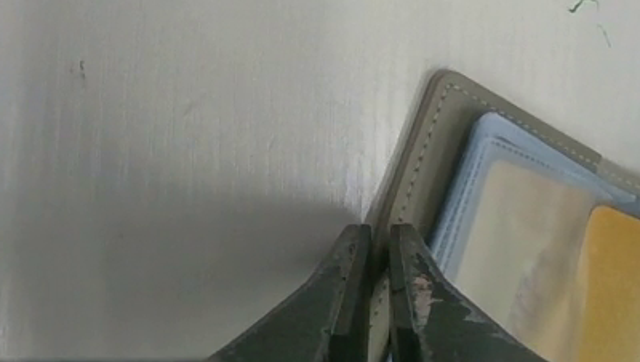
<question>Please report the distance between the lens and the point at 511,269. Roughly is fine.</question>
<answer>approximately 16 cm</answer>
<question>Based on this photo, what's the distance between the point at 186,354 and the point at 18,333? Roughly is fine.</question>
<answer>approximately 3 cm</answer>
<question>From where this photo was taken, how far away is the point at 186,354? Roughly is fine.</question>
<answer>approximately 14 cm</answer>
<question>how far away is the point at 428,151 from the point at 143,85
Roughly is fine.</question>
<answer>approximately 6 cm</answer>
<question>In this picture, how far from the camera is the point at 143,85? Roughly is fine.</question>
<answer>approximately 13 cm</answer>
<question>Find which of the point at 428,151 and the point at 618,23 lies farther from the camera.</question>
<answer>the point at 618,23</answer>
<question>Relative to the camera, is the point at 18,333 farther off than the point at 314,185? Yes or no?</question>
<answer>no</answer>
